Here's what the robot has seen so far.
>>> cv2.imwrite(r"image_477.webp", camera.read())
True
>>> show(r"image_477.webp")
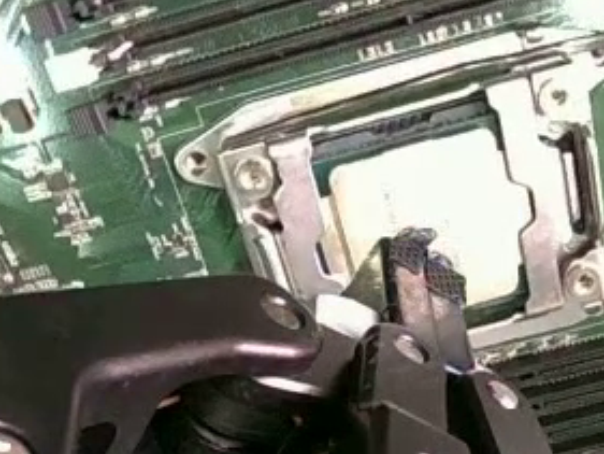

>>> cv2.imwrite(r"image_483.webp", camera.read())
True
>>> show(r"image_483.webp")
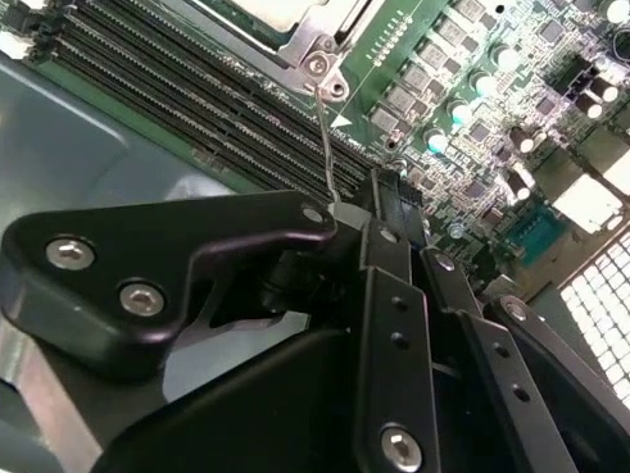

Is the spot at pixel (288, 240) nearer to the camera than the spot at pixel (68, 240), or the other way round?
the spot at pixel (68, 240)
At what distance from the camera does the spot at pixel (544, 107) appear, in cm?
about 19.8 centimeters
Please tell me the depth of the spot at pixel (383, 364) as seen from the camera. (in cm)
about 7.8 centimeters
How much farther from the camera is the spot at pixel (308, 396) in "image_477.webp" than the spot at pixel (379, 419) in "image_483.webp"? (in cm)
4.6 centimeters
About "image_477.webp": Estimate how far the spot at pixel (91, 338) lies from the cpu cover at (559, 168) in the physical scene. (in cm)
about 13.2 centimeters
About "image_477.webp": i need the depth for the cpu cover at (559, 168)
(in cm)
about 19.3 centimeters
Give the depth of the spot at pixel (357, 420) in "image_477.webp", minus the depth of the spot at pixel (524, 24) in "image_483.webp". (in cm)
-8.1 centimeters
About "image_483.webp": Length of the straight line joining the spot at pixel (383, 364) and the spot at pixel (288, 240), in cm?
about 3.7 centimeters
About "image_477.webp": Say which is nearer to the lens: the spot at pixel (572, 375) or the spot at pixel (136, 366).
the spot at pixel (136, 366)
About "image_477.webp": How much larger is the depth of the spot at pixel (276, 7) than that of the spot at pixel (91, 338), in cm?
about 9.3 centimeters
